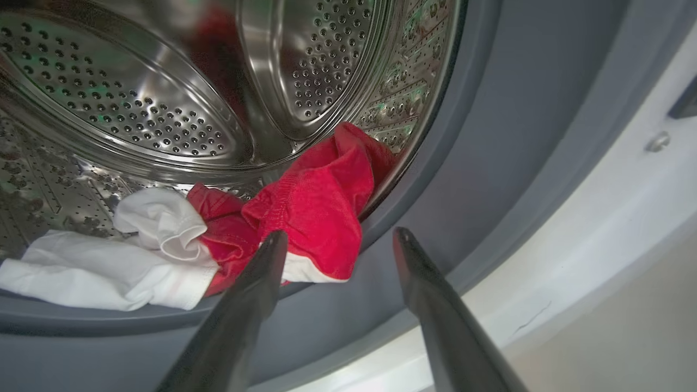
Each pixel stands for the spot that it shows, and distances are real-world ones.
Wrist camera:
Could you work out the distance between pixel (134, 35) and pixel (508, 293)?
=> Approximately 18.1 in.
Find the distance between pixel (219, 53) and the camera.
=> Approximately 13.0 in.
Compute the norm of the vector from pixel (187, 259) to pixel (190, 246).
=> Approximately 0.5 in.
Give me the range from the camera to pixel (187, 259).
=> Approximately 7.3 in.
Quick one: depth of pixel (190, 246)?
=> Approximately 7.7 in.
